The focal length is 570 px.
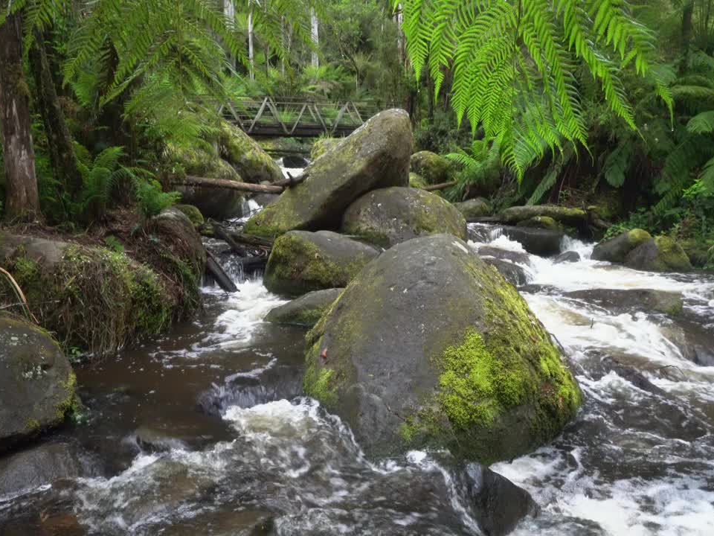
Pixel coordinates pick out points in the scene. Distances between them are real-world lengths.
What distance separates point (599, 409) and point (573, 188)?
8733mm

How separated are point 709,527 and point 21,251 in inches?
203

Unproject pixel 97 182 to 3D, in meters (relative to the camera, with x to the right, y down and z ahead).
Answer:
(-2.61, -0.86, 5.69)

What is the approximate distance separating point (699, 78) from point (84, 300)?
1045cm

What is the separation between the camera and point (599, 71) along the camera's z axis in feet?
2.60

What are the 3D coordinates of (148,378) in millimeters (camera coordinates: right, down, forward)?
(-1665, 880, 4519)

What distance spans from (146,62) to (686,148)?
36.1 feet

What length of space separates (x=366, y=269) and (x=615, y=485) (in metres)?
2.21

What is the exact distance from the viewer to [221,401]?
4234mm

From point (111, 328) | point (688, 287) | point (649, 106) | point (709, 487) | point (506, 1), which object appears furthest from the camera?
point (649, 106)

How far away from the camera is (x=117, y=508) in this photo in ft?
9.53

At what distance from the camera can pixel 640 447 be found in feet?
12.1

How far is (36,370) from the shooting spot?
364 cm

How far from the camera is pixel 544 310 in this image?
674 cm

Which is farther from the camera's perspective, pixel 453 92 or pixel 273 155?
pixel 273 155

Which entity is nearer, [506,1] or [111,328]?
[506,1]

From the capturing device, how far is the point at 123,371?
15.2ft

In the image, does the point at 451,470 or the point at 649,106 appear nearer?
the point at 451,470

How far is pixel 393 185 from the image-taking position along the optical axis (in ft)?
31.2

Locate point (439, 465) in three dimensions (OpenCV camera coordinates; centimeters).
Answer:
(45, 109, 316)

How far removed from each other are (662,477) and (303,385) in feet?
7.54

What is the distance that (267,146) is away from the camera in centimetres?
2160

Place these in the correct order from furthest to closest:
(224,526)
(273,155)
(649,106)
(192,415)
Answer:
1. (273,155)
2. (649,106)
3. (192,415)
4. (224,526)
